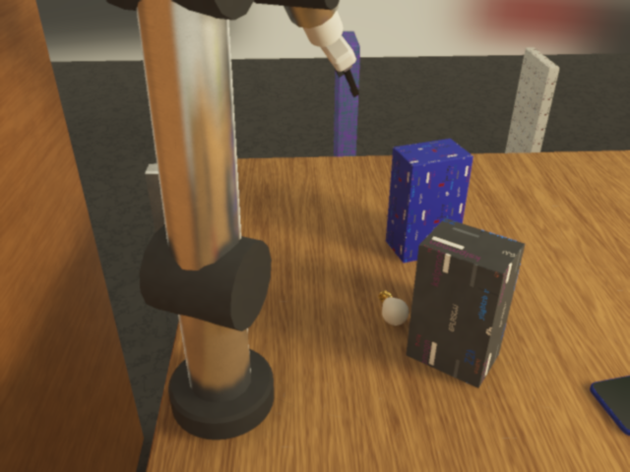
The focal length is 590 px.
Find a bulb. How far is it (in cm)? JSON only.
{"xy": [393, 309], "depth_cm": 78.3}
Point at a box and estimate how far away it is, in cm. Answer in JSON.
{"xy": [425, 192], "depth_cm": 86.2}
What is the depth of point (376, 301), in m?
0.846
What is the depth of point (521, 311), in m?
0.828
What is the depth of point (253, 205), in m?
1.075
